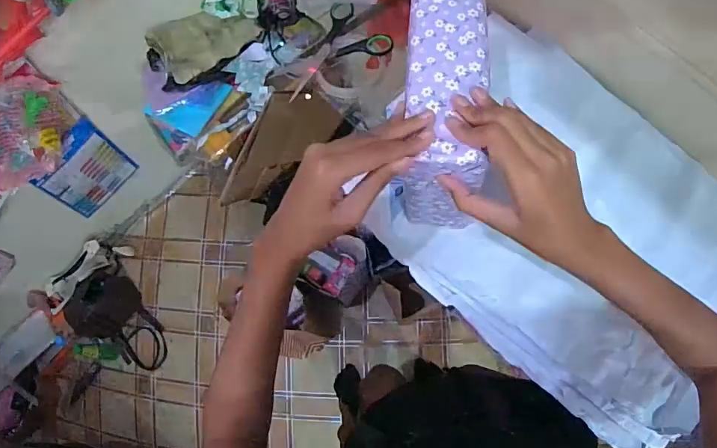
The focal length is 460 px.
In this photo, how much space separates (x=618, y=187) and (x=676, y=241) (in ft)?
0.326

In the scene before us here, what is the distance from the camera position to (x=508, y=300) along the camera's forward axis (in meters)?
0.463

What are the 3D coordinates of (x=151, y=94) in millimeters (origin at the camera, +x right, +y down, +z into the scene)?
(-540, -307, 1058)

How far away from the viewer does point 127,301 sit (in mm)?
1488

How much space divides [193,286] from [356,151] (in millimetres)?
1359

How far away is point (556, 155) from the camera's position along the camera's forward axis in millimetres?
304

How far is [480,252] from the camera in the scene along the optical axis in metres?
0.477

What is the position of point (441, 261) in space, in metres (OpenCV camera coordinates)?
(0.089, 0.041, 0.493)

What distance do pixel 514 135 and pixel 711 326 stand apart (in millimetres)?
274

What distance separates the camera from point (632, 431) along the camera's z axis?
40.9 cm

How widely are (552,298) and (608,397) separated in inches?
5.24

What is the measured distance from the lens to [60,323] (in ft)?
4.628

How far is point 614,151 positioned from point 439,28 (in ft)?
0.934

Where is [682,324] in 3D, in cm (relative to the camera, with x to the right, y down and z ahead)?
(27.9, 10.0, 32.6)

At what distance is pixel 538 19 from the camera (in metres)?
0.517

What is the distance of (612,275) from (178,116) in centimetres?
99.9

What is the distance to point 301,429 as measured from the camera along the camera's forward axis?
1424mm

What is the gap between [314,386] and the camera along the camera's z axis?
1.429 metres
